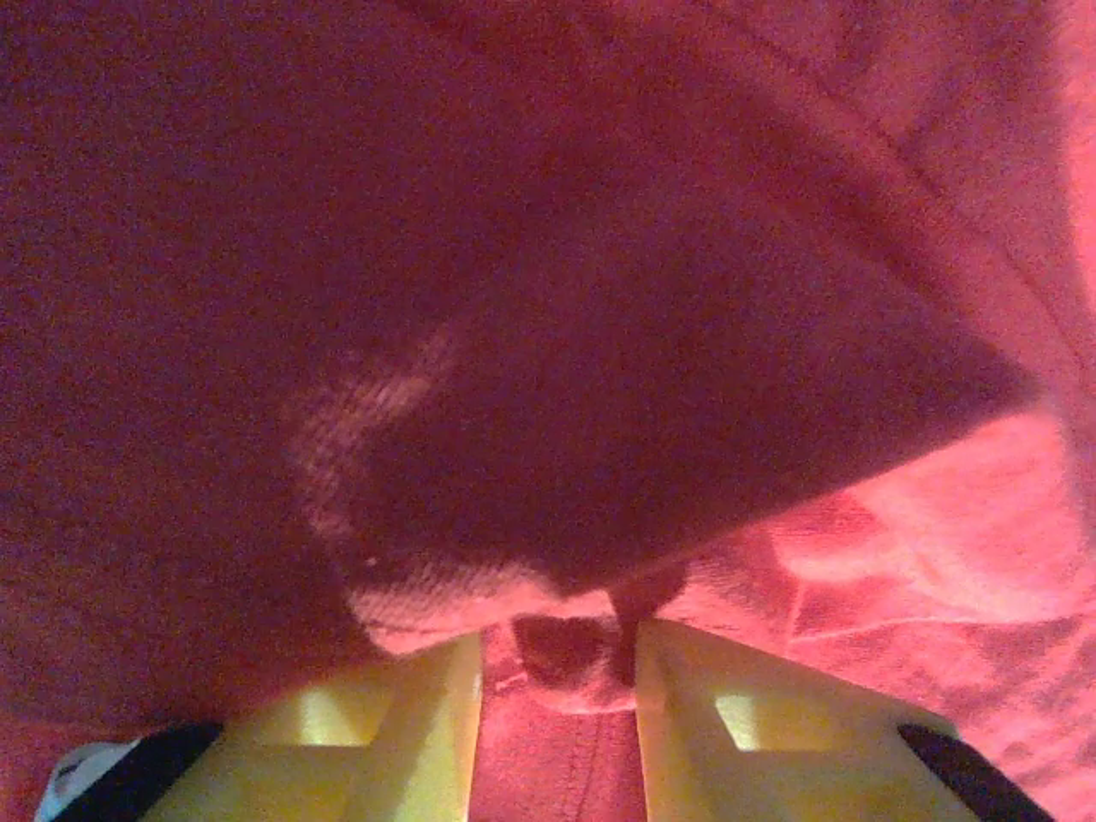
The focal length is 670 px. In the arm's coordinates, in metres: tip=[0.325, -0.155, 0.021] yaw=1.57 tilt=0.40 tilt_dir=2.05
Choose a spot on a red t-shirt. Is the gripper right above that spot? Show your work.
Red t-shirt: pixel (583, 660)
Spot straight below the gripper: (540, 626)
Error right in the picture ≈ 0.007 m
Error up in the picture ≈ -0.007 m
Picture right, in the arm's axes = (cos(yaw), sin(yaw)) = (cos(1.57), sin(1.57)) = (0.001, 1.000)
Picture up, in the arm's axes = (-sin(yaw), cos(yaw)) = (-1.000, 0.001)
Move = error right * picture right + error up * picture up = 0.007 * (0.001, 1.000) + (-0.007) * (-1.000, 0.001) = (0.007, 0.007) m
New position = tip + move = (0.325, -0.155) + (0.007, 0.007) = (0.332, -0.148) m
Length of the move = sqrt(0.007^2 + 0.007^2) = 0.010 m
Lined up (within 0.02 m)? 0.010 < 0.02, so yes
